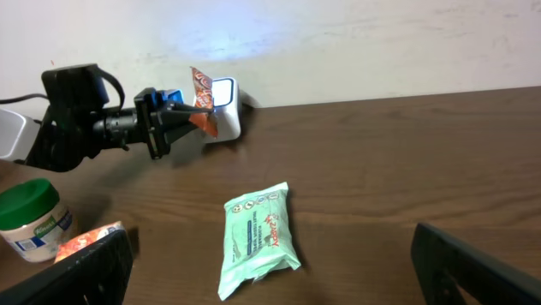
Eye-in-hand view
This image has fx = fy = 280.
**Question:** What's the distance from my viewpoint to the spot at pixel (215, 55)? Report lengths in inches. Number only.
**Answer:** 23.5

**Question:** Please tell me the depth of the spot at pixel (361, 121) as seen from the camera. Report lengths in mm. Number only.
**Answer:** 509

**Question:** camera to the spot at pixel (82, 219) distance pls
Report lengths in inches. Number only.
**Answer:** 15.6

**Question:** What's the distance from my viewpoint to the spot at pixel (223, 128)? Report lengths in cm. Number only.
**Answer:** 51.2

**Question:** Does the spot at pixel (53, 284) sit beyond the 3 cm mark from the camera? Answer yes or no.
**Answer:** Yes

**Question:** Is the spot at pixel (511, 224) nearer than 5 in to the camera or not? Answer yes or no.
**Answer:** No

